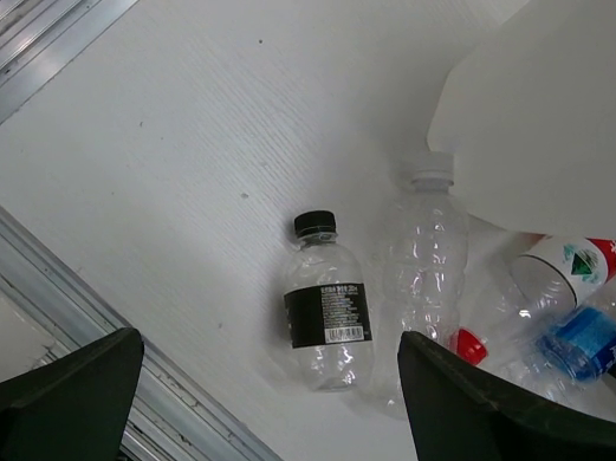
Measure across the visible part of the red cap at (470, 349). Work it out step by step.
Actual span ≈ 3.1 cm
Opposite edges: (454, 333), (480, 359)
Span in the image = √((480 − 454)² + (359 − 333)²) = 37 px
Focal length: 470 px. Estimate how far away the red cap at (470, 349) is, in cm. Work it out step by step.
Distance from the camera = focal length × actual span ÷ span in the image = 470 × 3.1 ÷ 37 = 39.4 cm
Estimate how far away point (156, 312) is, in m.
0.359
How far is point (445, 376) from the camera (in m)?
0.105
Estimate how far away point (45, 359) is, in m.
0.341
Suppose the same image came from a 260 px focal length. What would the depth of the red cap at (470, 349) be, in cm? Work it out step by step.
Distance from the camera = focal length × actual span ÷ span in the image = 260 × 3.1 ÷ 37 = 21.8 cm
